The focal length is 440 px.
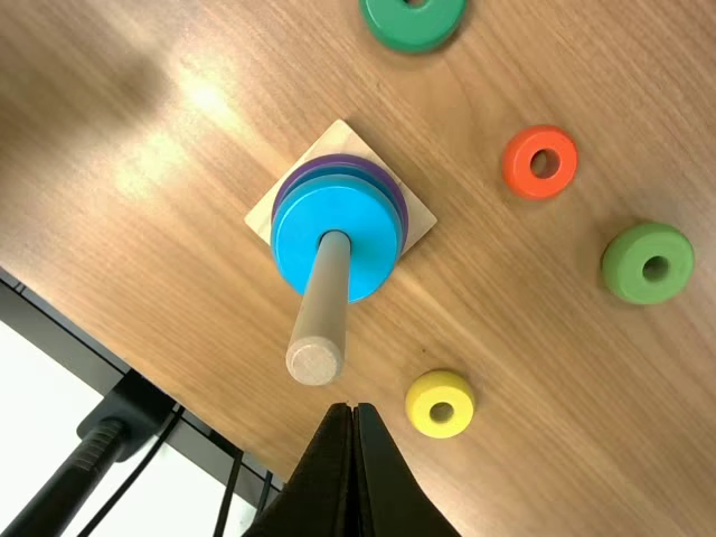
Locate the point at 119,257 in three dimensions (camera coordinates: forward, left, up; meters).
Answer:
(0.287, 0.154, 0.008)

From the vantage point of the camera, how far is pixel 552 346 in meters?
0.308

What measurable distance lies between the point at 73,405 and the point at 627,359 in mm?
414

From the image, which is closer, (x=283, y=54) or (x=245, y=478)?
(x=283, y=54)

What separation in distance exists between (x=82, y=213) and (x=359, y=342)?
20.2 centimetres

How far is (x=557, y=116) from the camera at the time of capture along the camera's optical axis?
26.1 cm

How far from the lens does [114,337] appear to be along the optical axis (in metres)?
0.305

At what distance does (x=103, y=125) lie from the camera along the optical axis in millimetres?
261

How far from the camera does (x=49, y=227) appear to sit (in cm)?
28.1

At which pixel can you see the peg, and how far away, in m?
(326, 303), 0.124 m

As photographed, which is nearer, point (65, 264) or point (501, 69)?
point (501, 69)

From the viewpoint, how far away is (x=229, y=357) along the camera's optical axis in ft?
1.017

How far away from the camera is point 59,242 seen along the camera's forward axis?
0.283 m

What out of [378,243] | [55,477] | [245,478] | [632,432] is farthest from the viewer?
[245,478]

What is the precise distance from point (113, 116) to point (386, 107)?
0.165 metres

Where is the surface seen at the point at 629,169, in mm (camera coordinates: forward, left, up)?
(270, -175, 64)

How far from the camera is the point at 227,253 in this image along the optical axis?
286mm

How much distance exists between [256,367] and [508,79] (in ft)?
0.820
